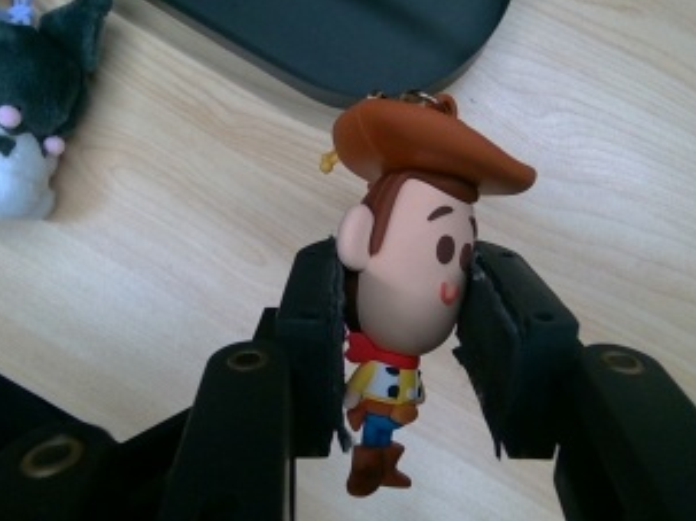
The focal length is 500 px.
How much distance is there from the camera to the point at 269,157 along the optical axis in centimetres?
28.8

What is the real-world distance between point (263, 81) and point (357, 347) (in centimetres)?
22.5

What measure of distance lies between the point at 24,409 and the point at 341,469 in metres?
0.20

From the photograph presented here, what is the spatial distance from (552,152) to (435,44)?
0.09 m

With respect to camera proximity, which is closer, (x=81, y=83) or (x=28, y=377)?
(x=81, y=83)

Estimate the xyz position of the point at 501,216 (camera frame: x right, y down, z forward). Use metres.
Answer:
(0.088, -0.025, 0.283)

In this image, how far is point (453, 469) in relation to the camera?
0.947 ft

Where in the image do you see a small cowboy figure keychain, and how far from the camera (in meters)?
(410,274), 0.096 meters

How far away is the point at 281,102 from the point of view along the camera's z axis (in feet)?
0.94

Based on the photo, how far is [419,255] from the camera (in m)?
0.10

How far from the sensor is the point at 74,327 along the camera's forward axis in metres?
0.29

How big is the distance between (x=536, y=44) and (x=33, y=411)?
367 mm

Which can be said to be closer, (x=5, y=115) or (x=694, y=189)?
(x=5, y=115)

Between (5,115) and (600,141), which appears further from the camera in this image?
(600,141)

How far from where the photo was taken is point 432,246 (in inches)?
3.81

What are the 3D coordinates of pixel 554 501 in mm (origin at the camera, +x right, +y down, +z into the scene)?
(122, 142, 287)

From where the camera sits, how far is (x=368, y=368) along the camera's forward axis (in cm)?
10.0

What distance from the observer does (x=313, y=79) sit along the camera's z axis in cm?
25.8
